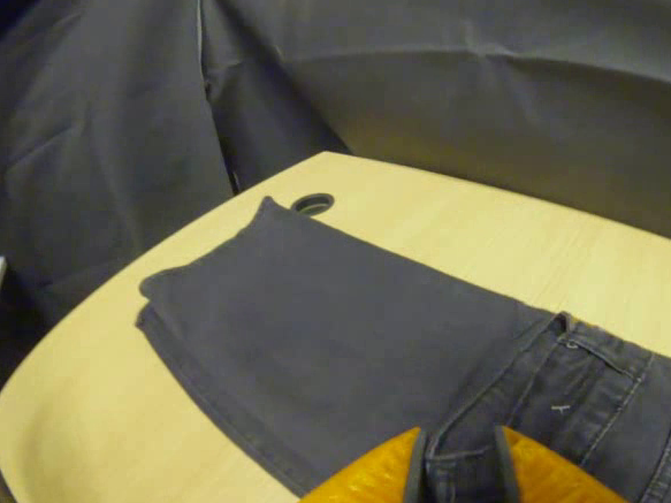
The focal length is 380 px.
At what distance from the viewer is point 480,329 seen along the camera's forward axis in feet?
0.72

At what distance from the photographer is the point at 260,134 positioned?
27.64 inches

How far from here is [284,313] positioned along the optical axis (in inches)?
10.91

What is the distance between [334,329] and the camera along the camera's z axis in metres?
0.25

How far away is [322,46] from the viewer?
1.495ft

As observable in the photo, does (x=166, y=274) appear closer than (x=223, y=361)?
No

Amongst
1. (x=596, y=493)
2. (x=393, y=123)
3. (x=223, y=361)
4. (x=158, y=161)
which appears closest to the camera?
(x=596, y=493)

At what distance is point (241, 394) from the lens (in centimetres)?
22.4

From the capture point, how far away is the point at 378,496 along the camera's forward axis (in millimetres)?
84

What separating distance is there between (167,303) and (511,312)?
0.974ft

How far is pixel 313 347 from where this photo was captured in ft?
0.81

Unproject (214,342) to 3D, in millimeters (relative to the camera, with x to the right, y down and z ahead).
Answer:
(-98, 74, 269)

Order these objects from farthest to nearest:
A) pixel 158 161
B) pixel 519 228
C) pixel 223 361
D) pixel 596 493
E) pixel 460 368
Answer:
pixel 158 161
pixel 519 228
pixel 223 361
pixel 460 368
pixel 596 493

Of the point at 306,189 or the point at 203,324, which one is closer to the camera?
the point at 203,324

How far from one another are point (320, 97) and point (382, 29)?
16.8cm

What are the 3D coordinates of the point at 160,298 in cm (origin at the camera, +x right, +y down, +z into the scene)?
(-17.5, 4.5, 33.0)

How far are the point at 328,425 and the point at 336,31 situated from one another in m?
0.51

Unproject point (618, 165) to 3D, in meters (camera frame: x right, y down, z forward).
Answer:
(0.254, -0.102, 0.263)

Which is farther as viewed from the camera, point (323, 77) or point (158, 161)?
point (158, 161)

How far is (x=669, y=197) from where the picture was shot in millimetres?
235

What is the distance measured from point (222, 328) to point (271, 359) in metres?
0.06

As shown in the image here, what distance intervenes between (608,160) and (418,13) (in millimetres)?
280

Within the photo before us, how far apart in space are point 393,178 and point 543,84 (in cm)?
23.3
